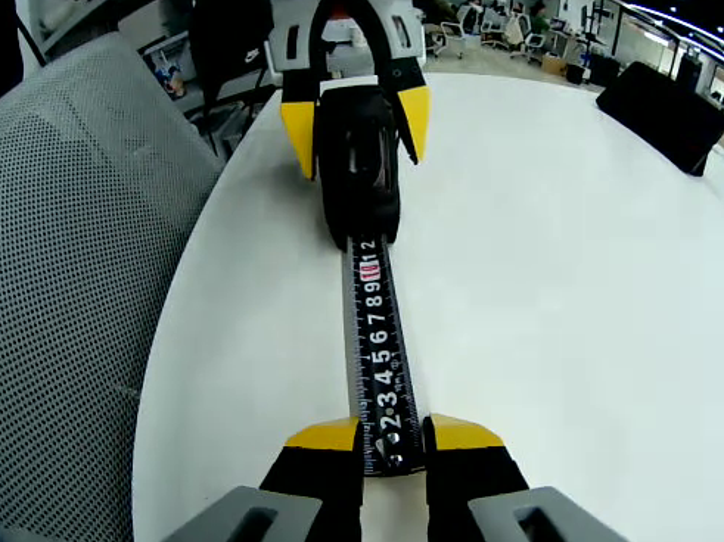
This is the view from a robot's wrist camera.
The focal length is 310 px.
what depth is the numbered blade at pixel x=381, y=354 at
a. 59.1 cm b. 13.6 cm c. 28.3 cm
b.
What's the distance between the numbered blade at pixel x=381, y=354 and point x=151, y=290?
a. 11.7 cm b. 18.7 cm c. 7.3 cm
b.
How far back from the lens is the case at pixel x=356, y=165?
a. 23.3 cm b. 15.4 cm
b.
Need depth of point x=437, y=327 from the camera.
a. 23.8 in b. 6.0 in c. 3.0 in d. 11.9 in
b.
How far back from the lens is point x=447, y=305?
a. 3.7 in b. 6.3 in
b.
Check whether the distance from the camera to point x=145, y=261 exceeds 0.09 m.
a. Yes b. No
a.
